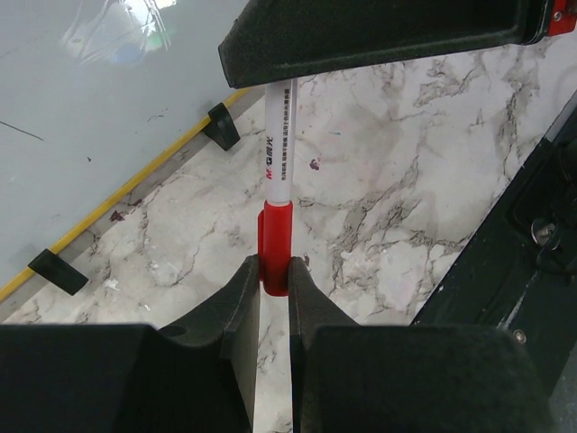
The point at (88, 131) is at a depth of 194 mm.
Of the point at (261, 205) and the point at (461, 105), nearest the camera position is the point at (261, 205).
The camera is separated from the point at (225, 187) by 265 mm.
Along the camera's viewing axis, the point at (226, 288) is 107 mm out.
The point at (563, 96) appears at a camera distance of 375 mm.
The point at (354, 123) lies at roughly 306 mm from the camera.
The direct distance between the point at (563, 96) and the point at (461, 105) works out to 134 mm.
